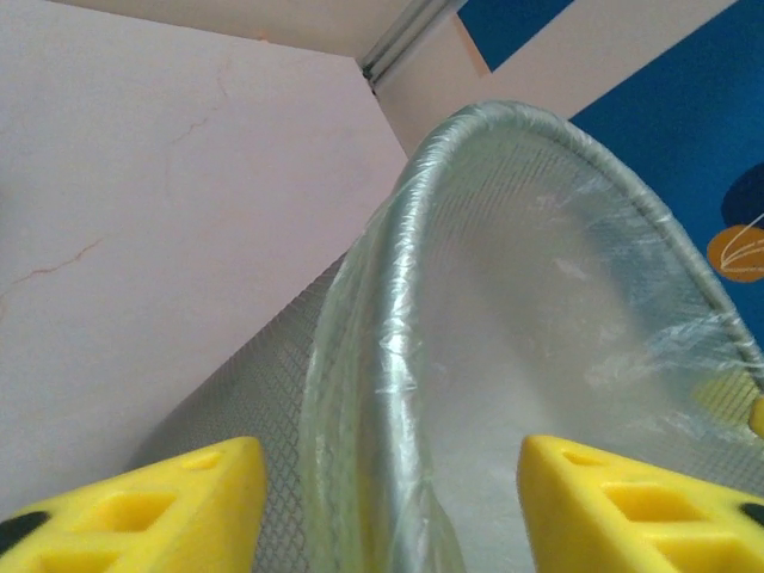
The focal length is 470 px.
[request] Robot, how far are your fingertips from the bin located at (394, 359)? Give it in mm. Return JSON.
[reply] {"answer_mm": 21}
